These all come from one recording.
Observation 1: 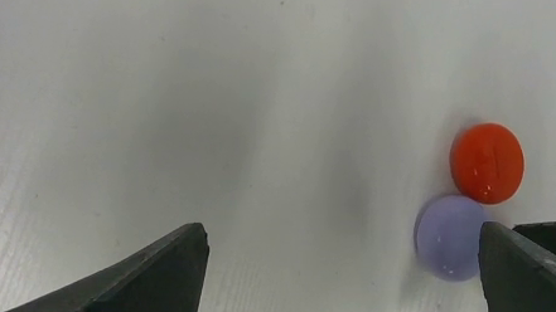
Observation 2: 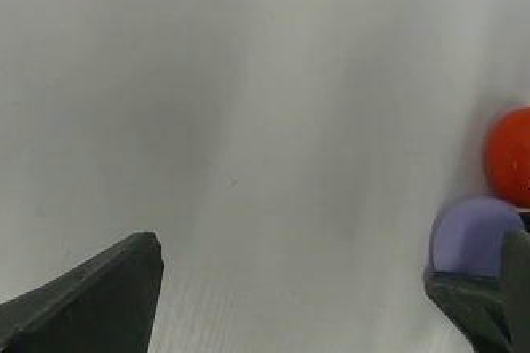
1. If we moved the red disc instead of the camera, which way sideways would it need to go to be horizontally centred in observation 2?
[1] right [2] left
[2]
